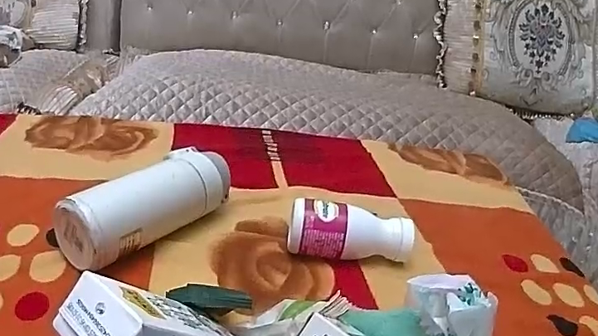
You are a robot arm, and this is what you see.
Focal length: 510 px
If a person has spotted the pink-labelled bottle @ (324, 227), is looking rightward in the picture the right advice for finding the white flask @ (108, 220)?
No
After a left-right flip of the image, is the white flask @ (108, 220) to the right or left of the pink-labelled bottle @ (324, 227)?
Right
